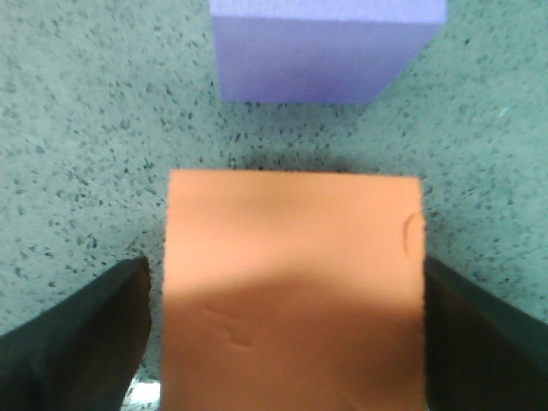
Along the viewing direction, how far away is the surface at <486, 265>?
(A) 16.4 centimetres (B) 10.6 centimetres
A

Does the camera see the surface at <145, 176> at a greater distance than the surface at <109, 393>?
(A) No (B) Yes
B

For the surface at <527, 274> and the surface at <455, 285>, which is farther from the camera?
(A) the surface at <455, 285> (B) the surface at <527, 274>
B

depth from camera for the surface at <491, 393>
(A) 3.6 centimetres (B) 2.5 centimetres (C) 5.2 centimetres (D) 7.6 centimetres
D

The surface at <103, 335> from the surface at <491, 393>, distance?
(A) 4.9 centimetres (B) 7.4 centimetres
B

